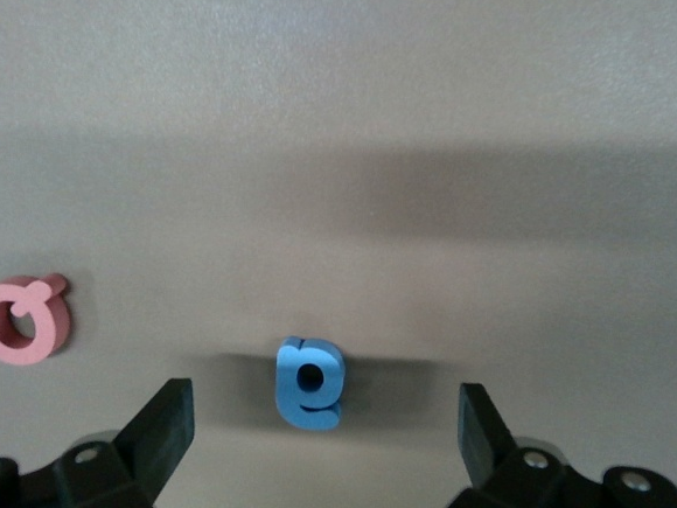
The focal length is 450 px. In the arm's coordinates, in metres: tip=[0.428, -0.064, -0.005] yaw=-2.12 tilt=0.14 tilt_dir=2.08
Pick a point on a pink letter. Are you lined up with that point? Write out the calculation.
Pink letter: pixel (23, 319)
Spot straight below the gripper: (326, 403)
Offset right in the image ≈ -0.114 m
Offset up in the image ≈ 0.031 m
Image right, in the arm's axes = (cos(yaw), sin(yaw)) = (cos(-2.12), sin(-2.12)) = (-0.522, -0.853)
Image up, in the arm's axes = (-sin(yaw), cos(yaw)) = (0.853, -0.522)
Move = offset right × image right + offset up × image up = -0.114 × (-0.522, -0.853) + 0.031 × (0.853, -0.522) = (0.086, 0.081) m
New position = tip + move = (0.428, -0.064) + (0.086, 0.081) = (0.514, 0.017) m
Length of the move = √(0.086² + 0.081²) = 0.118 m
Lined up (within 0.02 m)? 0.118 ≥ 0.02, so no
